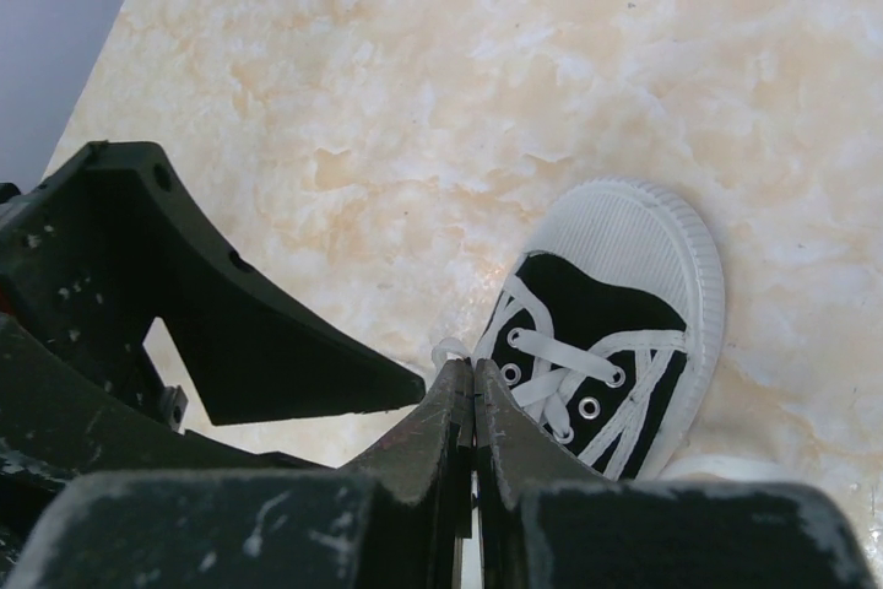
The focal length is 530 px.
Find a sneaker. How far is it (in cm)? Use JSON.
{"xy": [600, 340], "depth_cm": 21.3}
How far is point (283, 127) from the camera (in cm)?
37.0
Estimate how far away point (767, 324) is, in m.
0.228
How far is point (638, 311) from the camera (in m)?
0.212
